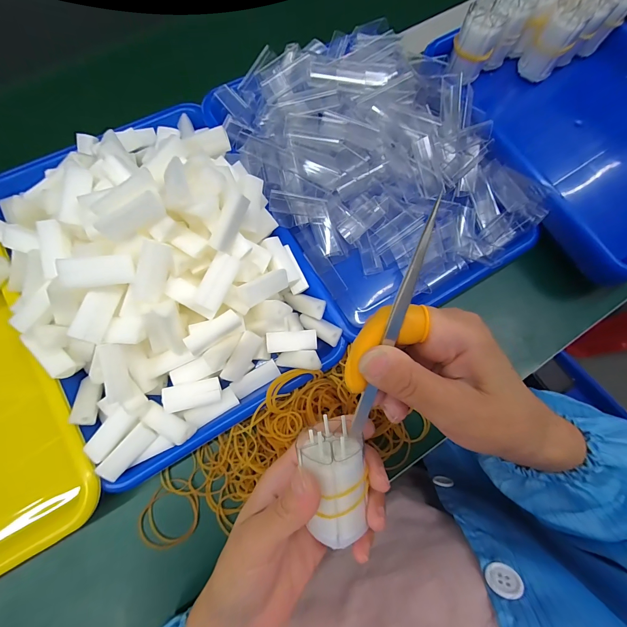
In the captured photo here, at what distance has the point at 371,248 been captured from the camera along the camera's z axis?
0.319 metres

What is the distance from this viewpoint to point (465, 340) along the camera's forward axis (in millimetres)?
154

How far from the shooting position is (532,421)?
15.6 cm

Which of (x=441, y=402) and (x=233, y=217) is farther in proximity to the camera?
(x=233, y=217)

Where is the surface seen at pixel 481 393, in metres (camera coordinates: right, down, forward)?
(0.083, 0.040, 0.154)

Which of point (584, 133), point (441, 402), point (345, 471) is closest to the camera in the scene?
point (441, 402)

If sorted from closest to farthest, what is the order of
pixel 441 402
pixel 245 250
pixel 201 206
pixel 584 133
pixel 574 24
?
pixel 441 402
pixel 201 206
pixel 245 250
pixel 574 24
pixel 584 133

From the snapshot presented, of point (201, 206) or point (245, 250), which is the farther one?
point (245, 250)

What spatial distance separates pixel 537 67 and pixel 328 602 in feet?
1.843

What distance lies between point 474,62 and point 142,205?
381 mm

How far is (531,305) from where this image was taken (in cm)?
35.9

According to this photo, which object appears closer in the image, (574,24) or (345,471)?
(345,471)

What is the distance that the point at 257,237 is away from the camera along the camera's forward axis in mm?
278

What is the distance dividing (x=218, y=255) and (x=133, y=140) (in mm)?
185

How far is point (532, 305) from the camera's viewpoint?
0.359m

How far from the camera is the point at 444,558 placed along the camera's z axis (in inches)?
8.50

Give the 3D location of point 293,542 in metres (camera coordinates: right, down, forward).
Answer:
(-0.013, 0.152, 0.208)

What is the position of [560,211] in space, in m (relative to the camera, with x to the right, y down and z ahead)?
(0.250, -0.103, 0.316)

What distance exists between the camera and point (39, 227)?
0.238 m

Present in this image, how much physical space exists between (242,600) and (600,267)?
0.417 m

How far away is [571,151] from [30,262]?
622mm

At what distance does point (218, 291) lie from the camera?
0.793 ft
